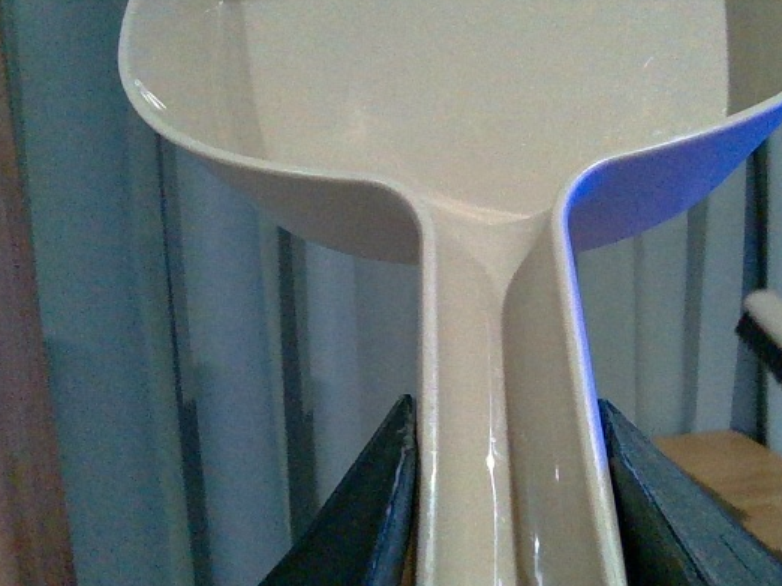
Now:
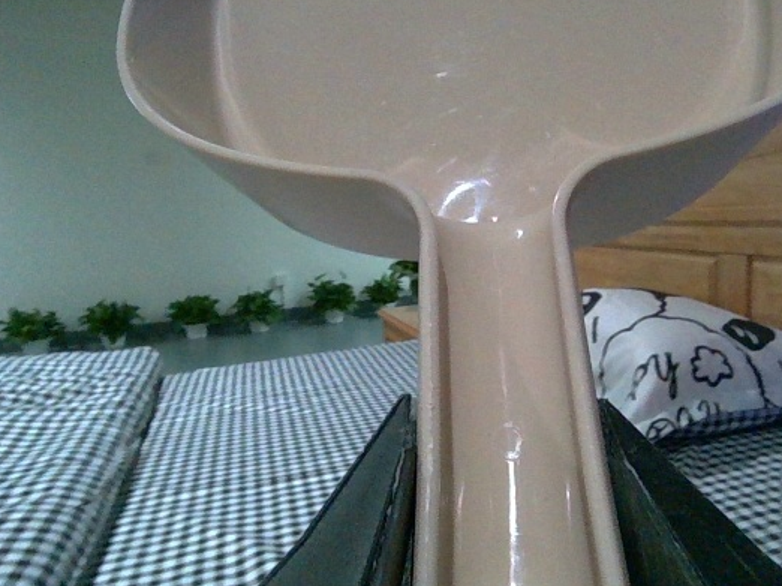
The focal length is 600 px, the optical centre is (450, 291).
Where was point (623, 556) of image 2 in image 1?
on the gripper
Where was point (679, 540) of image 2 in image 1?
on the gripper
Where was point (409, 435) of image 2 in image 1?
on the gripper
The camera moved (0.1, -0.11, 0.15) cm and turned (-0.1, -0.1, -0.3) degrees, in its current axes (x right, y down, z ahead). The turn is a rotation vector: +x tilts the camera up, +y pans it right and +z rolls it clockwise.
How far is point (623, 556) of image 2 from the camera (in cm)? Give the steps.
Same point in image 1: it moves with the camera, so can't triangulate
Depth: about 7.7 cm
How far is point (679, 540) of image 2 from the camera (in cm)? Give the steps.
Same point in image 1: it moves with the camera, so can't triangulate
Depth: about 6.8 cm
